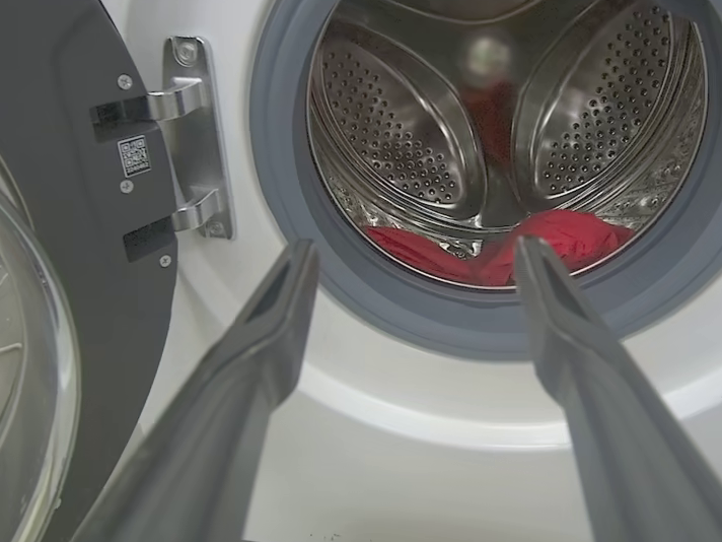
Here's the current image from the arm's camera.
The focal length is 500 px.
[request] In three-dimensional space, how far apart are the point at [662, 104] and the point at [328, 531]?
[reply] 67 cm
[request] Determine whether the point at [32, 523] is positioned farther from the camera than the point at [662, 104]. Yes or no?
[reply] no
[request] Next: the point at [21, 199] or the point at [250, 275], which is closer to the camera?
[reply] the point at [21, 199]
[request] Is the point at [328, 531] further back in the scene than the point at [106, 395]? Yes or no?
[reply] yes
